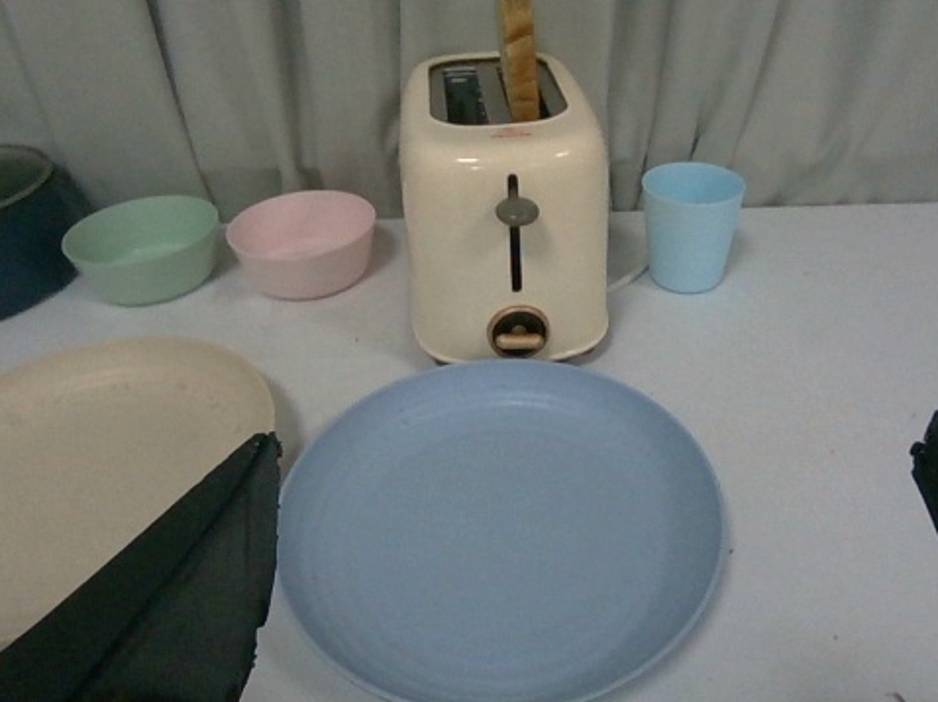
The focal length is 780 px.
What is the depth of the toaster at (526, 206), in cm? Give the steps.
Physical span ≈ 12.5 cm
Endpoints: (405, 208), (607, 205)
Apparent span = sqrt((607 - 405)^2 + (208 - 205)^2) = 202 px
Distance from the camera = focal length * physical span / apparent span = 780 * 12.5 / 202 = 48.3 cm
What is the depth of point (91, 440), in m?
0.48
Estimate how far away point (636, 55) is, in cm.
64.5
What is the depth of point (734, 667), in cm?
34.9
